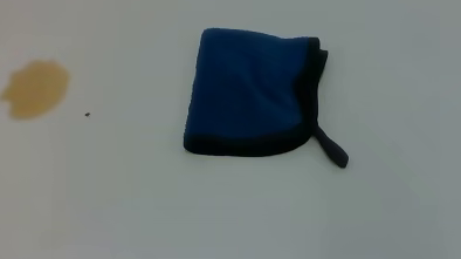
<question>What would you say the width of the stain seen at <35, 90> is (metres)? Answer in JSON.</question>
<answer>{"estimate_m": 0.056}</answer>
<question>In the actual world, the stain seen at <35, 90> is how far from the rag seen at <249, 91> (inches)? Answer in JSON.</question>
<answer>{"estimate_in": 7.1}</answer>
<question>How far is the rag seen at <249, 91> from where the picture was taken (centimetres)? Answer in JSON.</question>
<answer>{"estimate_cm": 58.6}</answer>
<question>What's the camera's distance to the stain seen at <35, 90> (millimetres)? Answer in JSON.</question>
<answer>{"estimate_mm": 602}</answer>
